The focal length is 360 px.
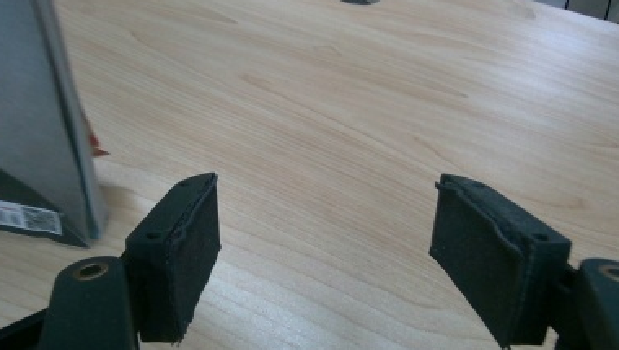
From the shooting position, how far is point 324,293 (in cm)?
15.7

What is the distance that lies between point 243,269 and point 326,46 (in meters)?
0.177

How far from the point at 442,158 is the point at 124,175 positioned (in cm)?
17.6

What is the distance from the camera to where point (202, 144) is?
0.195 m

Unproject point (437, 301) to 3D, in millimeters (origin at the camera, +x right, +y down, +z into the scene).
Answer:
(57, 57, 161)

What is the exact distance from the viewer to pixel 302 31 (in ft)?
0.886

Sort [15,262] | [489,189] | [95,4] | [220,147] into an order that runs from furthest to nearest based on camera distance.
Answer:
[95,4] → [220,147] → [15,262] → [489,189]

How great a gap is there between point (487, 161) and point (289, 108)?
0.402 feet

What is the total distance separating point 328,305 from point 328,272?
15mm

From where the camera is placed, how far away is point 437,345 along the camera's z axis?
0.493ft

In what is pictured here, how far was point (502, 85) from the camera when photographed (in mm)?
258

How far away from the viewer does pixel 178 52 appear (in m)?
0.238

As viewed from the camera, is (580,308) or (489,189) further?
(489,189)

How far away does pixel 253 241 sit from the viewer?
166 mm

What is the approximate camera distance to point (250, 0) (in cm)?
28.8

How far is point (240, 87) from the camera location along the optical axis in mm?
225

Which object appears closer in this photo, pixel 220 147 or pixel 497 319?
pixel 497 319

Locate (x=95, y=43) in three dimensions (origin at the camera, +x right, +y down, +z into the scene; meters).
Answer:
(-0.146, -0.090, 0.234)

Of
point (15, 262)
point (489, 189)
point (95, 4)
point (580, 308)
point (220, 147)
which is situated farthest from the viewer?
point (95, 4)

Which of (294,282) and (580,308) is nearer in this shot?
(580,308)

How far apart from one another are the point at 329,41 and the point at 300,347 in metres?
0.211

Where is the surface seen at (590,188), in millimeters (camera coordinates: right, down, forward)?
(163, 8, 211)

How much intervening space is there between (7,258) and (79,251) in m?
0.029
